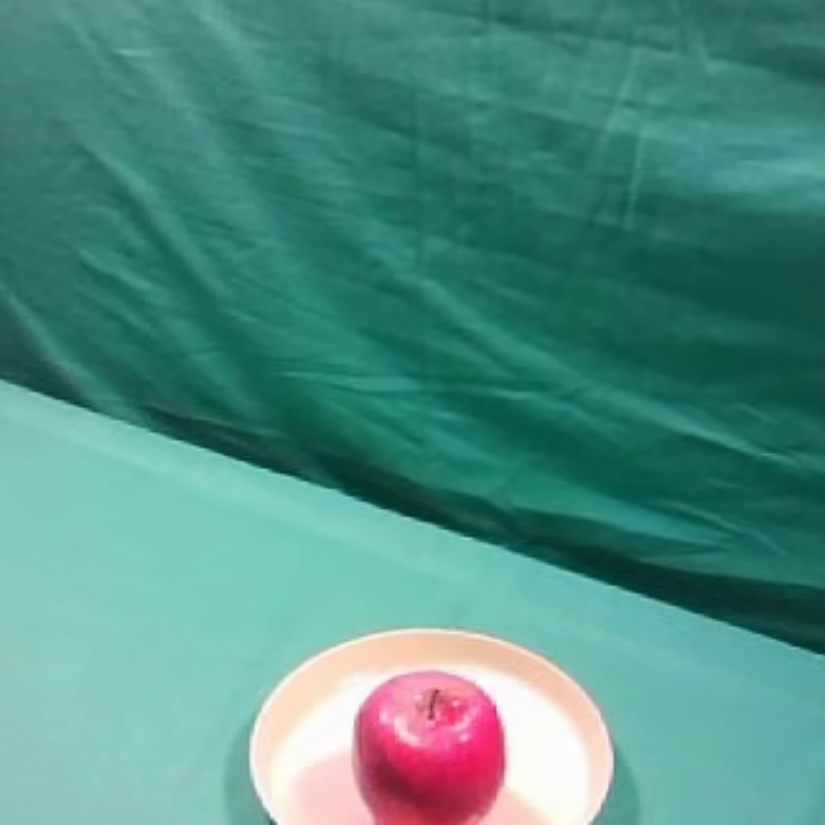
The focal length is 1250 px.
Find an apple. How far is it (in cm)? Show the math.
Position in the image: (431, 749)
Endpoints: (352, 757), (505, 757)
Apparent size = 505 − 352 = 153 px
Actual size ≈ 7.3 cm
Distance = focal length × actual size ÷ apparent size = 1250 × 7.3 ÷ 153 = 59.6 cm
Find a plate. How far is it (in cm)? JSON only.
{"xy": [561, 757], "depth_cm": 66.3}
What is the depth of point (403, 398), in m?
0.850
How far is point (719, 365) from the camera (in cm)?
71.3
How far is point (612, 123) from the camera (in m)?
0.670
